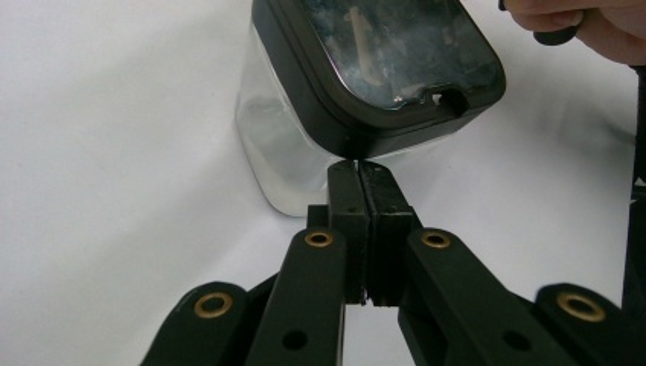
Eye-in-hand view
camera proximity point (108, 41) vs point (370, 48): point (370, 48)
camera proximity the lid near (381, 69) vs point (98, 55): the lid near (381, 69)
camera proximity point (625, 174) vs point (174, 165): point (174, 165)
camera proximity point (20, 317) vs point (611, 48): point (20, 317)
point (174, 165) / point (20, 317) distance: 0.074 metres
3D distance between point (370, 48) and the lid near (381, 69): 0.007 metres
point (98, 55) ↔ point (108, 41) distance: 0.010 metres
